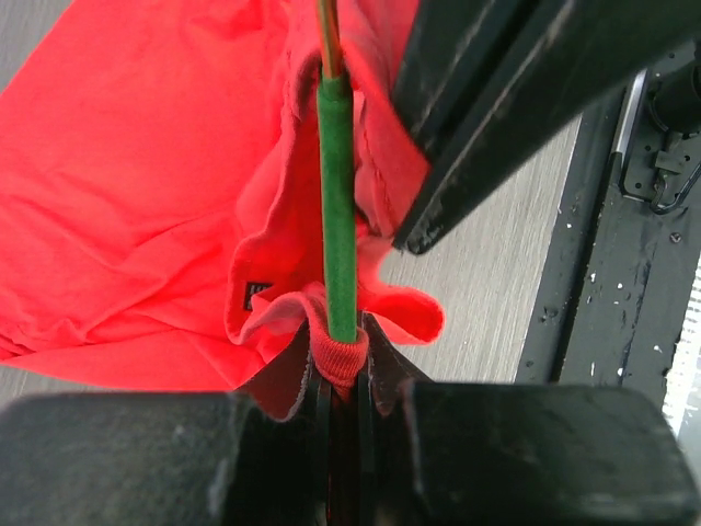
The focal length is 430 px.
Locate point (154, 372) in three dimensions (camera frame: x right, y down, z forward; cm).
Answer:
(-20.0, 10.9, 43.5)

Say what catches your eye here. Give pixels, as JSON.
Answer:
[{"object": "green hanger", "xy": [336, 198]}]

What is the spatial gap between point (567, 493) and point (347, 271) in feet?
0.21

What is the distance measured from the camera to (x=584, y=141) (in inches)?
17.65

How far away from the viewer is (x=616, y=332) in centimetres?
43.2

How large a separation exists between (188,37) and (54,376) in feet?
1.24

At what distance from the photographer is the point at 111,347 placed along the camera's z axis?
0.43 meters

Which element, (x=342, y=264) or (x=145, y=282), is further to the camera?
(x=145, y=282)

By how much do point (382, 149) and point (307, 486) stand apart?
5.3cm

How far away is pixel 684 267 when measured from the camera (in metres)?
0.43

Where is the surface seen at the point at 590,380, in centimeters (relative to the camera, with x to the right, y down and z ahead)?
(24.2, 11.7, 43.1)

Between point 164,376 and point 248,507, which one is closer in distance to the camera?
point 248,507

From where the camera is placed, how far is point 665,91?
419mm

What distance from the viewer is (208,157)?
44.7cm

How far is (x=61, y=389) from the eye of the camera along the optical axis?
17.26 inches

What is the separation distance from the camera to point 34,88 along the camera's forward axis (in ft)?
1.50

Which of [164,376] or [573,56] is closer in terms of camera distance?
[573,56]

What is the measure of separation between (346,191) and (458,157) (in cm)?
2.8
